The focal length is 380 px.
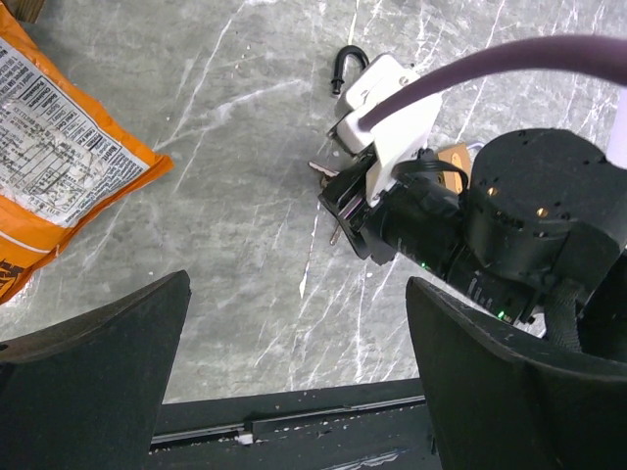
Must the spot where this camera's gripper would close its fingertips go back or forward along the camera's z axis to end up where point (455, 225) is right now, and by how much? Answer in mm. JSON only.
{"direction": "forward", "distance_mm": 92}

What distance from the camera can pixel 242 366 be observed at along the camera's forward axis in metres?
0.374

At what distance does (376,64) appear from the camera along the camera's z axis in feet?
0.681

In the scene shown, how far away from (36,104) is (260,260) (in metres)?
0.212

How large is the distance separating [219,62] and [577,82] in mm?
593

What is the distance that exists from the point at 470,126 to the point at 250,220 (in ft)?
1.060

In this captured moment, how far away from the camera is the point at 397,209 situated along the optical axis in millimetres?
264

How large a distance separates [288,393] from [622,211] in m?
0.351

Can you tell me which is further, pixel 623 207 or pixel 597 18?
pixel 597 18

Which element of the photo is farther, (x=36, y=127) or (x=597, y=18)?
(x=597, y=18)

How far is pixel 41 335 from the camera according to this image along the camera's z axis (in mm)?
85

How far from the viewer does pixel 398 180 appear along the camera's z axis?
26.0 cm

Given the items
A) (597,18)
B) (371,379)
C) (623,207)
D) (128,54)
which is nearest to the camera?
(623,207)

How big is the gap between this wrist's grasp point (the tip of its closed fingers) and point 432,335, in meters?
0.056

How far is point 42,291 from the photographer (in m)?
0.278

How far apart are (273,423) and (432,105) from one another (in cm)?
34.9

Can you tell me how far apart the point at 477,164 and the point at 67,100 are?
0.719ft

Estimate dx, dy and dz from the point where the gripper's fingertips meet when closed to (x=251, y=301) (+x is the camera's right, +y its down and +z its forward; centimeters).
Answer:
(-5.2, 4.3, 21.8)

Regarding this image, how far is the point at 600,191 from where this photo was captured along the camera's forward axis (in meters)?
0.156

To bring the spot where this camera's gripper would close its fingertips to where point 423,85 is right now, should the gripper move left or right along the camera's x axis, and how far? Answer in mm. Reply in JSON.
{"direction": "right", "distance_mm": 48}

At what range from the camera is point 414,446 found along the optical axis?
0.528 m

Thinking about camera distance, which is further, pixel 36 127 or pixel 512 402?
pixel 36 127

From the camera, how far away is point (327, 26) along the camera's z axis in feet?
1.197

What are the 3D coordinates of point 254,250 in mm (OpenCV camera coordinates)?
(-55, 12, 361)

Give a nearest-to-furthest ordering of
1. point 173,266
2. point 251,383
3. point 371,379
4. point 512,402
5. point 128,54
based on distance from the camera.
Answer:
point 512,402 < point 128,54 < point 173,266 < point 251,383 < point 371,379

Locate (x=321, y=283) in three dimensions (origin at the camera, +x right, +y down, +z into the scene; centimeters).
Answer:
(1.0, 4.9, 40.8)

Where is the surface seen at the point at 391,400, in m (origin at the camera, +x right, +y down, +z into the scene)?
(0.103, 0.213, 0.498)
